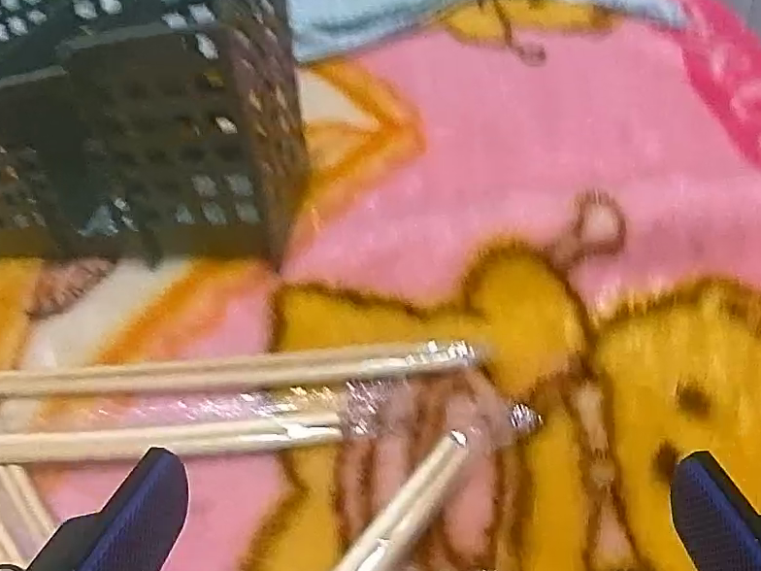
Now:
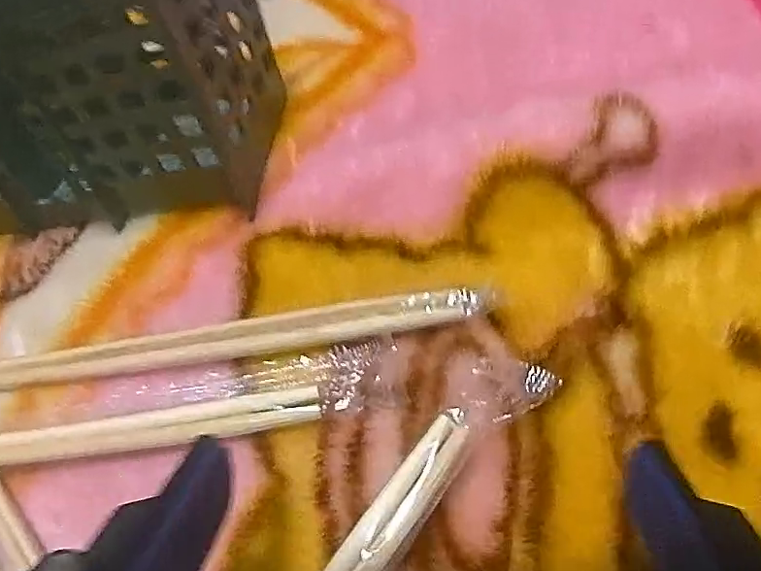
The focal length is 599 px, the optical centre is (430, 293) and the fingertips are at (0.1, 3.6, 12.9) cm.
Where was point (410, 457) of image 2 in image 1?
[417, 474]
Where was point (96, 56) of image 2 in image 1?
[167, 111]
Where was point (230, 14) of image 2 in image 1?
[278, 90]
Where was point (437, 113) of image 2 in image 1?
[442, 197]
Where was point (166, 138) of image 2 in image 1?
[216, 192]
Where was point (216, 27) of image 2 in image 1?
[269, 101]
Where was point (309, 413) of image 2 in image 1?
[329, 434]
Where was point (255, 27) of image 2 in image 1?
[293, 105]
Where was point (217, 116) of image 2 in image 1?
[264, 179]
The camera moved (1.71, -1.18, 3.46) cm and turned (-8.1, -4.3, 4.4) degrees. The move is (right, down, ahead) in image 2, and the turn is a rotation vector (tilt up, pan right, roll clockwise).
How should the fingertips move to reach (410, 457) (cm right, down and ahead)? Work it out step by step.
Same point in image 1: (417, 474)
Lens distortion: small
With the camera's turn undone = (417, 474) rotated by (8.1, 4.3, -4.4) degrees = (472, 384)
Shift in y = 384 - 457 = -73 px
Pixels from centre = 384 - 293 = 91 px
Depth = (focal length * move down - pixels from centre * move ahead) / shift = (599 * (-1.18) - 91 * 3.46) / (-73) = (-706.82 - 314.86) / (-73) = -1021.68 / (-73) = 14.0 cm
Right of the camera = (x - centre x) * depth / focal length = (410 - 430) * 14.0 / 599 = -0.5 cm
Down from the camera = (y - centre y) * depth / focal length = (457 - 293) * 14.0 / 599 = 3.8 cm
Offset = (right, down, depth) - fingertips = (-0.5, 3.8, 14.0) - (0.1, 3.6, 12.9) = (-0.6, 0.2, 1.1) cm
Between the fingers? maybe
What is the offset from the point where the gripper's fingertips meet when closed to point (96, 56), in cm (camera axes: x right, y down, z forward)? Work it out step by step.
Same point in image 1: (167, 111)
Lens distortion: too large to triangulate
Depth by eye ≈ 14.4 cm
Right of the camera ≈ -9.7 cm
Down from the camera ≈ -6.9 cm
Offset = (right, down, depth) - fingertips = (-9.7, -6.9, 14.4) - (0.1, 3.6, 12.9) = (-9.8, -10.5, 1.5) cm
Between the fingers? no
